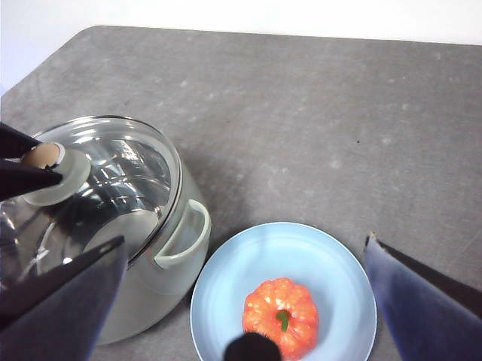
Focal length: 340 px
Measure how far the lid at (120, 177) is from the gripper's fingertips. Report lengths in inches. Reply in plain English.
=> The distance separating the lid at (120, 177) from the fingertips is 14.5in.
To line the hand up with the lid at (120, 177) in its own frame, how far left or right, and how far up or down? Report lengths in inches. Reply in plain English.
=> The sideways and vertical offset from the gripper's axis to the lid at (120, 177) is 6.7in to the left and 3.6in down.
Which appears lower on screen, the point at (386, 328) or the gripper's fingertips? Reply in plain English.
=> In the image, the point at (386, 328) appears lower than the gripper's fingertips.
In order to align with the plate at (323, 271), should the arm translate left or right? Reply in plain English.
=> Relative to the end effector, the plate at (323, 271) falls on the right.
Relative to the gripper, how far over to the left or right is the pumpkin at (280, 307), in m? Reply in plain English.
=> The horizontal offset in the image from the tool tip to the pumpkin at (280, 307) is 0.033m to the right.
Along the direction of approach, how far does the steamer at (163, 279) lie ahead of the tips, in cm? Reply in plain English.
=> The steamer at (163, 279) lies ahead of the gripper tips, along the gripper axis, by 16.4cm.
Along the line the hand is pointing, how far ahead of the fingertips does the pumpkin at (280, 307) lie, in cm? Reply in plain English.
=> Along where the gripper points, the separation between its tips and the pumpkin at (280, 307) is 14.8cm.
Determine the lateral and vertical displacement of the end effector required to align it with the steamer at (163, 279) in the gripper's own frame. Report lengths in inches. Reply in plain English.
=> The in-plane displacement from the gripper axis to the steamer at (163, 279) amounts to 3.3in to the left and 5.6in down.
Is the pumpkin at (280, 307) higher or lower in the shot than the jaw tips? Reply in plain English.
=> In the shot, the pumpkin at (280, 307) appears lower than the jaw tips.
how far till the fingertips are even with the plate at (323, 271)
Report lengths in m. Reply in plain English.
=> The forward distance from the fingertips along the tool axis to the plate at (323, 271) is 0.219m.
